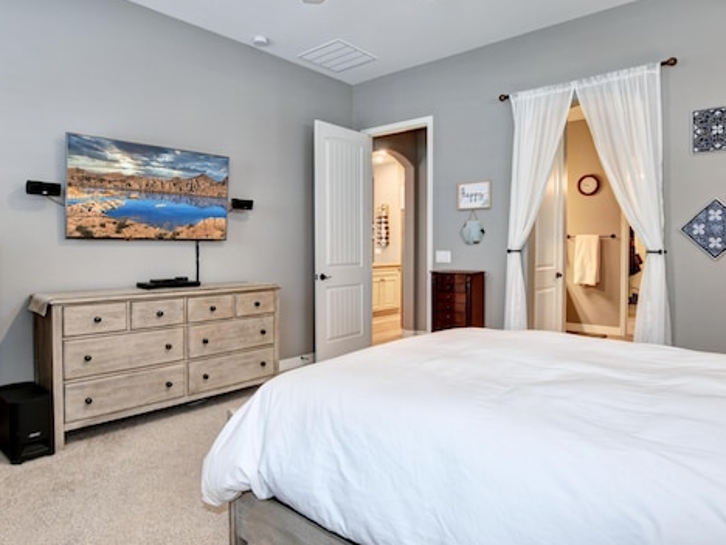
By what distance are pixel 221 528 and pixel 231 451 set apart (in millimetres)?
653

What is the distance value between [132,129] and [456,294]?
9.53 ft

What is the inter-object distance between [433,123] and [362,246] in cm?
141

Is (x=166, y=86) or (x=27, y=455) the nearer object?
(x=27, y=455)

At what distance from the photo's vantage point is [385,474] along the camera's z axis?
1.27 metres

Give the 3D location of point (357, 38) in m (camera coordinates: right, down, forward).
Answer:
(-0.05, -2.01, 3.91)

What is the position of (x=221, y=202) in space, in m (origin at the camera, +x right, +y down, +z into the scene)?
(-1.21, -0.60, 3.91)

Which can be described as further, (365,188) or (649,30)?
(365,188)

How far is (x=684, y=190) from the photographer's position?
10.5 feet

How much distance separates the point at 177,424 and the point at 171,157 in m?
1.97

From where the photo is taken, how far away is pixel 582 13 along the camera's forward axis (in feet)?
11.5

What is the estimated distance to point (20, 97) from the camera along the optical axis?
2.88 meters

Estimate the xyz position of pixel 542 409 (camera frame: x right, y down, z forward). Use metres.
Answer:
(0.49, 0.37, 1.30)

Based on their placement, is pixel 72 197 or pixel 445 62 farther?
pixel 445 62

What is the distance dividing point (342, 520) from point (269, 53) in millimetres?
4057

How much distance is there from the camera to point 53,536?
194cm

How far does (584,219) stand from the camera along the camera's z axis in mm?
6528

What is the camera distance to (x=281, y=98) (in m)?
4.39

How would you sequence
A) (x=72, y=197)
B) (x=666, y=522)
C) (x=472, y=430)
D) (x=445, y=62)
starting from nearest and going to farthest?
(x=666, y=522) < (x=472, y=430) < (x=72, y=197) < (x=445, y=62)

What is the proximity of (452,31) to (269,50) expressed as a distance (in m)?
1.64

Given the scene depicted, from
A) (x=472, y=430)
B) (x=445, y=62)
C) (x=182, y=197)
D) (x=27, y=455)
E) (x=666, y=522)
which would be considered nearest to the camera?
(x=666, y=522)

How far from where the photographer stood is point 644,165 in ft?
10.7

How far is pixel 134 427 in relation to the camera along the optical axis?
3.10 m
